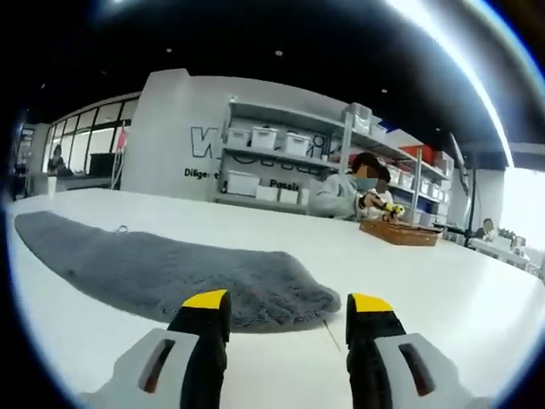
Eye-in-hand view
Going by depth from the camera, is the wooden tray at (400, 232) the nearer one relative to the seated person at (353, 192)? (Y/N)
Y

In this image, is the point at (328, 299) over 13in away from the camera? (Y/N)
N

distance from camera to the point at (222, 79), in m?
Close to 2.133m.

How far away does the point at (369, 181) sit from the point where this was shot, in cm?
126.3cm from the camera.

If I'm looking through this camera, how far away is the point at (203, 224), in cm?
About 45.9cm.

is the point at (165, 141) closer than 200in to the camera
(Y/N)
Y

